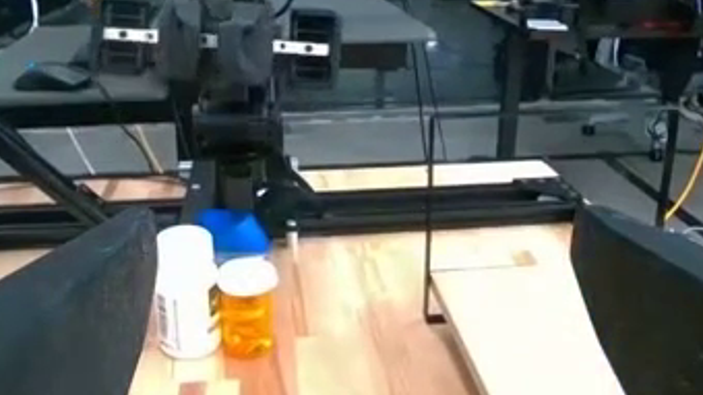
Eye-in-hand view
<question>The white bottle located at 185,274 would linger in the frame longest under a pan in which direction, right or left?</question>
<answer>left</answer>
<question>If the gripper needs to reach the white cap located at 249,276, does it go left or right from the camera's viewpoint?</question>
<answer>left</answer>
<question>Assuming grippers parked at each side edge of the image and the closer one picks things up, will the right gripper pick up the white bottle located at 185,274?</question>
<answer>no</answer>
